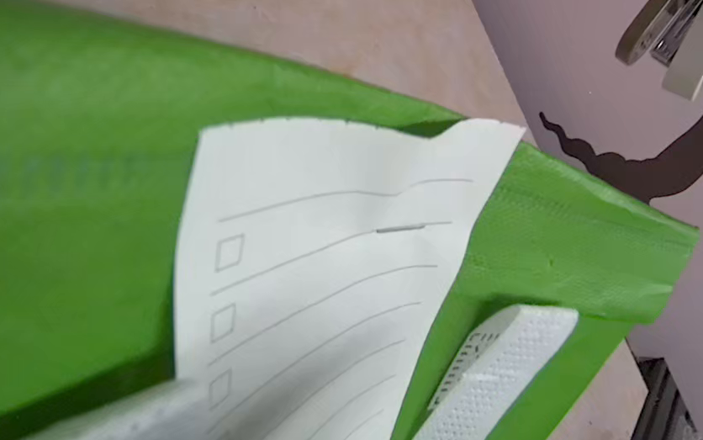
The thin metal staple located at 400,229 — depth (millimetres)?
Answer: approximately 111 millimetres
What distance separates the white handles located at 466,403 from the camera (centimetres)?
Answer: approximately 16.7 centimetres
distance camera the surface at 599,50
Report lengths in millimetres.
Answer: approximately 717 millimetres
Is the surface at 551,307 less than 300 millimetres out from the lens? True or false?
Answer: true
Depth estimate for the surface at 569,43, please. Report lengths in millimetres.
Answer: approximately 738 millimetres
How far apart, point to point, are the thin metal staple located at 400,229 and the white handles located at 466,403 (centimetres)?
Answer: approximately 7.8 centimetres
